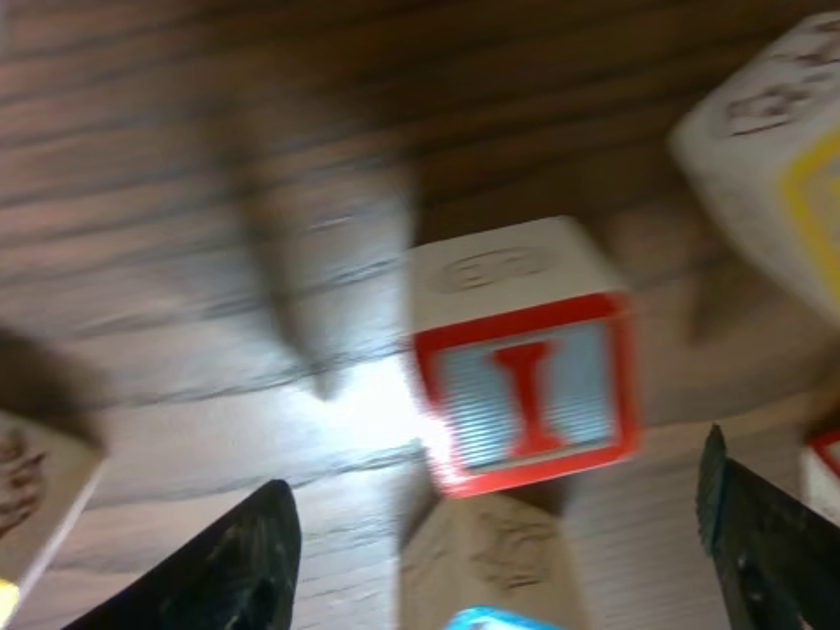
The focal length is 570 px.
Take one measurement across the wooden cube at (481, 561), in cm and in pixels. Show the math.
Actual size ≈ 3.7 cm
Edge pixels: (403, 561), (571, 561)
Size in the image = 571 - 403 = 168 px
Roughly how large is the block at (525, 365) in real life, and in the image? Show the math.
Actual size ≈ 4.1 cm
Edge pixels: (510, 227), (538, 480)
Size in the image = √((538 - 510)² + (480 - 227)²) = 255 px
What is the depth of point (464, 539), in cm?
11.3
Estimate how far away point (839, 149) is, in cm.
6.8
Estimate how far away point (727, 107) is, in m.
0.087
